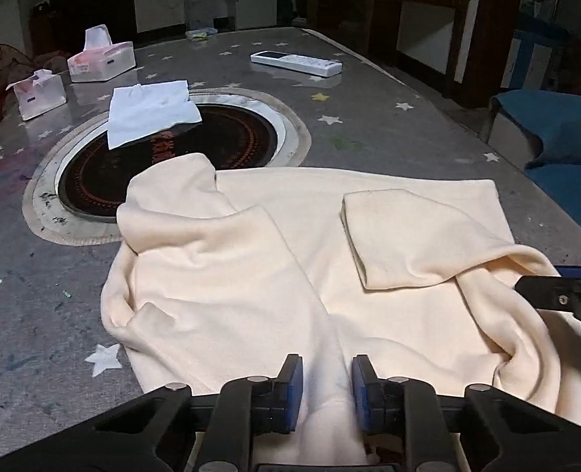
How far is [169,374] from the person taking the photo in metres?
0.158

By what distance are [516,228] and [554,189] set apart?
32.69 inches

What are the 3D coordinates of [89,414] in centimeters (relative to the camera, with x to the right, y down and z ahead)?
(-11.0, 9.0, 16.1)

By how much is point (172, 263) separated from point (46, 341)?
100mm

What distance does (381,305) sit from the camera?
0.671 ft

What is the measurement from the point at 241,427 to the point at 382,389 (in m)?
0.048

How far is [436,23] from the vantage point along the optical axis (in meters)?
2.189

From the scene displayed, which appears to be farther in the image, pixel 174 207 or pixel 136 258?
pixel 174 207

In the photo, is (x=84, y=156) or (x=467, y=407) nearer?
(x=467, y=407)

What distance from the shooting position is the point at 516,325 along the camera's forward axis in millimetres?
168

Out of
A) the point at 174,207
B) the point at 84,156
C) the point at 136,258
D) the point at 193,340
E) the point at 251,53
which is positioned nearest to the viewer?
the point at 193,340

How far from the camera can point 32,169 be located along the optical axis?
1.201 feet

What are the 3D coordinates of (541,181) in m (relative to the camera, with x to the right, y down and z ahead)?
(0.701, -0.173, 0.882)

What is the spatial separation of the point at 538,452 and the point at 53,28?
15.591 ft

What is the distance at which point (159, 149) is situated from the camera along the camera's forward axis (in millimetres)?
374

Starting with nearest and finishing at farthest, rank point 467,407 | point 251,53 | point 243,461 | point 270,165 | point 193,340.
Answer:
point 243,461
point 467,407
point 193,340
point 270,165
point 251,53

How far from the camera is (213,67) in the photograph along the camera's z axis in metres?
0.587

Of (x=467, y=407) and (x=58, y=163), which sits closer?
(x=467, y=407)

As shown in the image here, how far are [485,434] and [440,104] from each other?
253.4 cm

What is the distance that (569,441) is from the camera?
0.169 ft

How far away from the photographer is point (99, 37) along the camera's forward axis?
22.86 inches

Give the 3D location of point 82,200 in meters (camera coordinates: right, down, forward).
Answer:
(-0.195, -0.037, 0.312)

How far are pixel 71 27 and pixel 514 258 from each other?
15.804 feet
